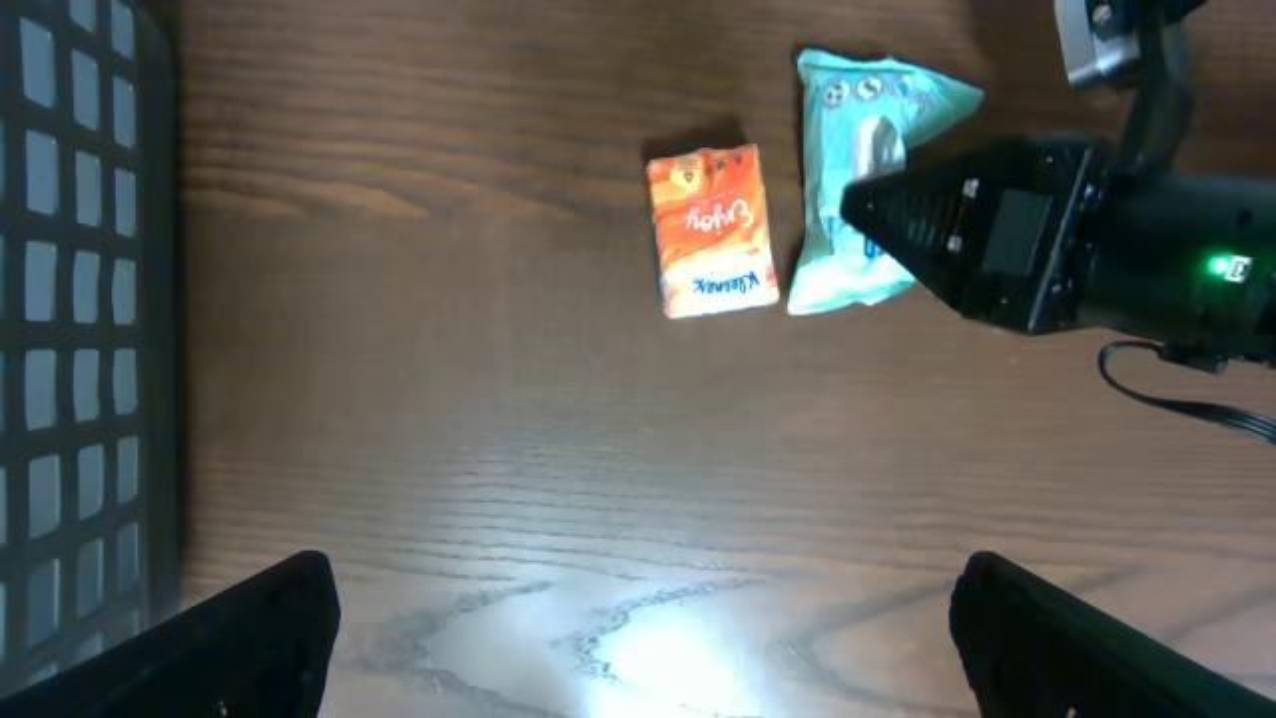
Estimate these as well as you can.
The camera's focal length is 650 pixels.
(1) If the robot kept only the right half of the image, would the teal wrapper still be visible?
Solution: Yes
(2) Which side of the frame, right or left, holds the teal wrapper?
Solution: Right
